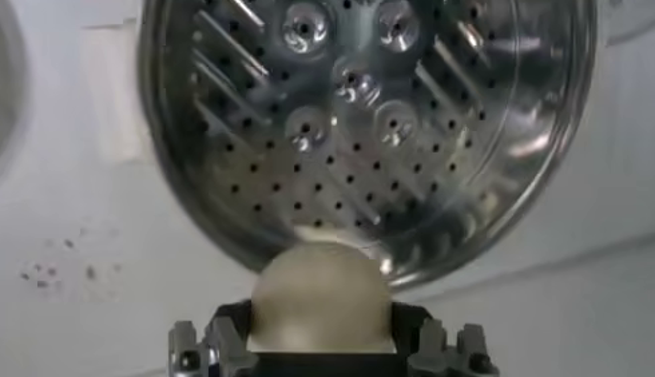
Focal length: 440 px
The camera is separated from the empty perforated steel basket at (366, 92) by 34.5 centimeters.
The depth gap between pixel (317, 213) and the farther pixel (588, 218) is 27.2 centimeters.
Of pixel (416, 249) and pixel (571, 207), the one sitting further away is pixel (571, 207).
